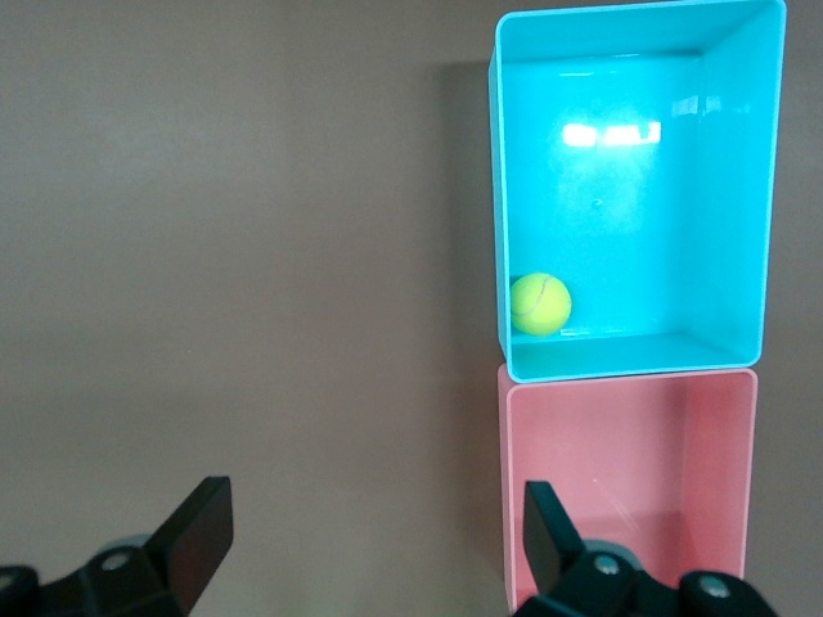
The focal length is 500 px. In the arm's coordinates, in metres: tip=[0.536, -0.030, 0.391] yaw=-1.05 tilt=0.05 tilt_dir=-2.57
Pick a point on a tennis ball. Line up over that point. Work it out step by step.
Tennis ball: at (542, 301)
Where the gripper would land: (400, 306)
Error right in the picture: about 0.143 m
Error up in the picture: about 0.012 m
Picture right, in the arm's axes = (cos(yaw), sin(yaw)) = (cos(-1.05), sin(-1.05)) = (0.498, -0.867)
Picture up, in the arm's axes = (-sin(yaw), cos(yaw)) = (0.867, 0.498)
Move = error right * picture right + error up * picture up = 0.143 * (0.498, -0.867) + 0.012 * (0.867, 0.498) = (0.082, -0.118) m
Goal = tip + move = (0.536, -0.030) + (0.082, -0.118) = (0.618, -0.148) m
Distance to move = sqrt(0.082^2 + (-0.118)^2) = 0.144 m
Lined up before moving (within 0.02 m)? 0.144 >= 0.02, so no
